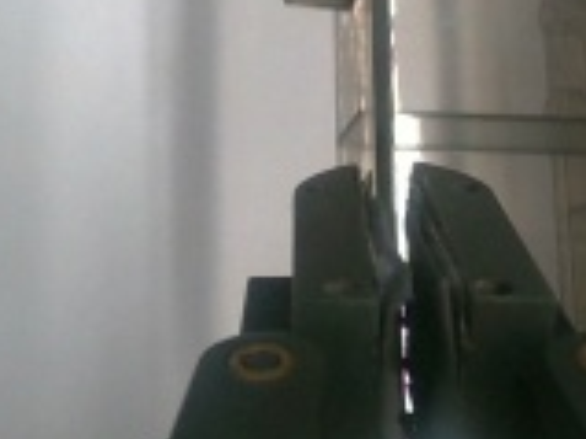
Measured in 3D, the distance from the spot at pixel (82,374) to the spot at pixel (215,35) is 8.9 cm.
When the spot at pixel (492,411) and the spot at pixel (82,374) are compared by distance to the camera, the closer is the spot at pixel (492,411).
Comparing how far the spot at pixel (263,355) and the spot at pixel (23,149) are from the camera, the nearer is the spot at pixel (263,355).
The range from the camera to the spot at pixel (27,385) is 18.2 cm.
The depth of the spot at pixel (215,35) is 20.4 cm.
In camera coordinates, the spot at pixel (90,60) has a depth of 19.7 cm.
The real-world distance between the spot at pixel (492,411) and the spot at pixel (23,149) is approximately 14.3 cm.
